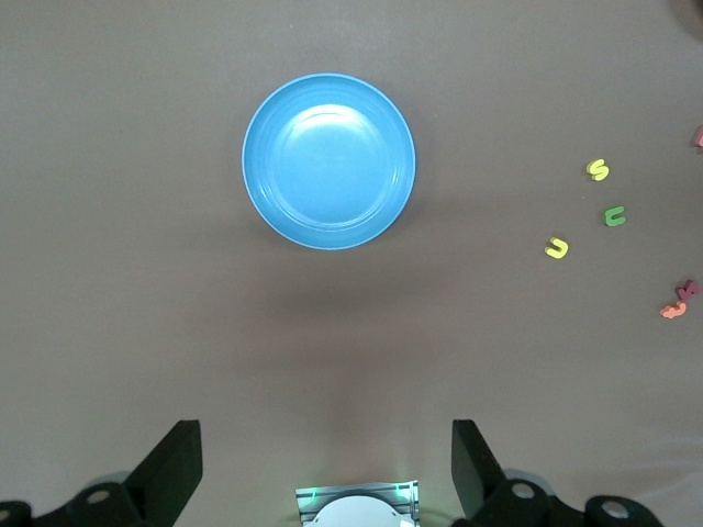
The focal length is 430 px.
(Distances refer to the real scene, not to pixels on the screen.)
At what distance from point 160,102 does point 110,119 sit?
0.06m

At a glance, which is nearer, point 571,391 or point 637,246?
point 637,246

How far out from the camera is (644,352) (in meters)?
0.61

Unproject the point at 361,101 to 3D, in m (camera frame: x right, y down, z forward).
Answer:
(0.008, -0.187, 0.476)

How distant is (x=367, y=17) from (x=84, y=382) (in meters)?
0.60

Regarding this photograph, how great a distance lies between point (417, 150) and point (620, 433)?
537mm

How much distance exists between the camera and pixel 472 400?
62.4 cm

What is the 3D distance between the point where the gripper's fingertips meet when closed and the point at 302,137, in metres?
0.39

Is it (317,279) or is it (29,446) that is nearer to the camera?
(317,279)

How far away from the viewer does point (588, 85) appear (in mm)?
486

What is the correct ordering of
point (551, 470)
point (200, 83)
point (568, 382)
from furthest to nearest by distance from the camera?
point (551, 470) > point (568, 382) > point (200, 83)

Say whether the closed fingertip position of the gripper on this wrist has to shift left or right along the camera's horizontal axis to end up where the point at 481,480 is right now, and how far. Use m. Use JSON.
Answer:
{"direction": "right", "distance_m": 0.045}

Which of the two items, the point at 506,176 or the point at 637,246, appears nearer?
the point at 506,176

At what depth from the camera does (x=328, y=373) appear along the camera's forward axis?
60.2 centimetres

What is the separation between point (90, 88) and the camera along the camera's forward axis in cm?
47.3

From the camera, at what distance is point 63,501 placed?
0.67 meters

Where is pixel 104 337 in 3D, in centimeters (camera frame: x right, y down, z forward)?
(-34.0, 9.4, 57.4)

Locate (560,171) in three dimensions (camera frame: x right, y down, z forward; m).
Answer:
(0.252, -0.118, 0.518)

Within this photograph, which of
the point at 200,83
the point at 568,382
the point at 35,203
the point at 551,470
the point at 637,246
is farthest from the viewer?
the point at 551,470

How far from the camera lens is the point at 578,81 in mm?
485

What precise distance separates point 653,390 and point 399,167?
20.08 inches

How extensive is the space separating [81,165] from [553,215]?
0.58 meters

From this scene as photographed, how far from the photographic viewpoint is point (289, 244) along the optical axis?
538mm

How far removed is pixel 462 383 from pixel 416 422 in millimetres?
92

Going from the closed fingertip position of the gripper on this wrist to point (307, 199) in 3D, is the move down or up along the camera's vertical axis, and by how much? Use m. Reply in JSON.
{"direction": "up", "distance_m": 0.145}

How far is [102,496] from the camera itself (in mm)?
102

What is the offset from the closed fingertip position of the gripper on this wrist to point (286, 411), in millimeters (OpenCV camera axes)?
(-90, 147, 457)
